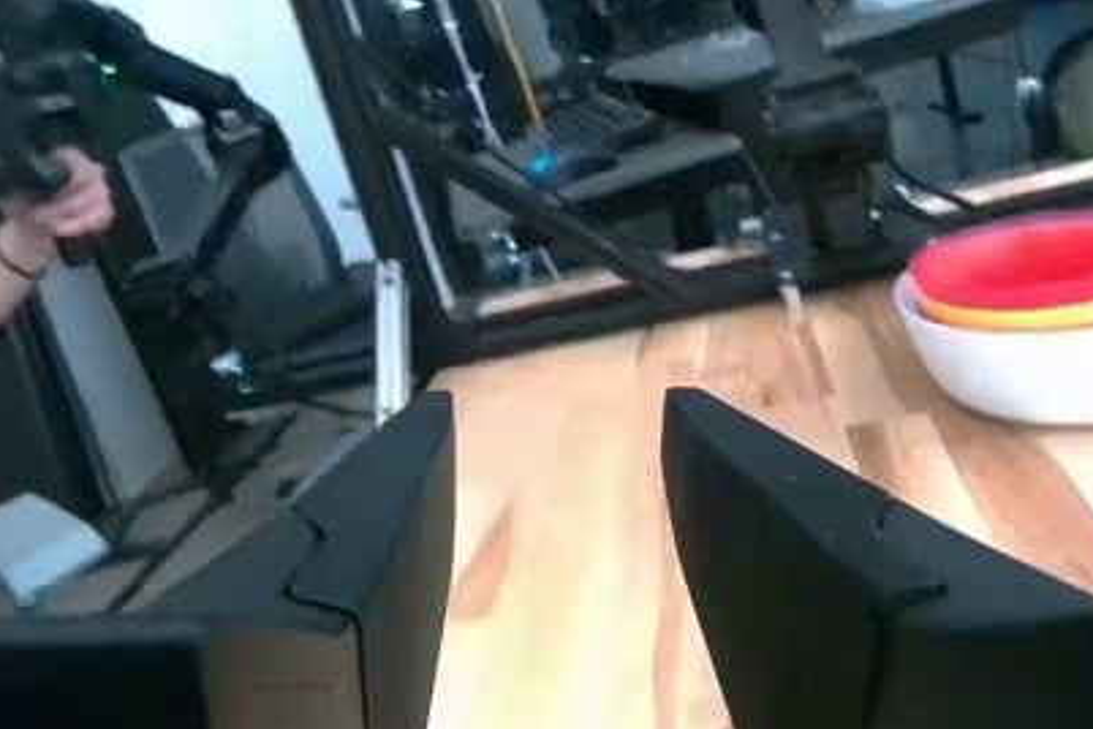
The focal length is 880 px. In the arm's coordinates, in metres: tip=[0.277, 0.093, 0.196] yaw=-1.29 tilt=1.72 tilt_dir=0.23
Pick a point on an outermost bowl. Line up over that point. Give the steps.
Outermost bowl: pixel (1083, 368)
Going straight down, the gripper lands: below the image
Error right in the image ≈ 0.229 m
Error up in the image ≈ 0.289 m
Image right, in the arm's axes = (cos(yaw), sin(yaw)) = (cos(-1.29), sin(-1.29)) = (0.277, -0.961)
Image up, in the arm's axes = (-sin(yaw), cos(yaw)) = (0.961, 0.277)
Move = error right · image right + error up · image up = 0.229 · (0.277, -0.961) + 0.289 · (0.961, 0.277) = (0.341, -0.140) m
Goal = tip + move = (0.277, 0.093) + (0.341, -0.140) = (0.618, -0.047) m
Length of the move = √(0.341² + (-0.140)²) = 0.369 m
Lined up to begin with (within 0.02 m)? 0.369 ≥ 0.02, so no
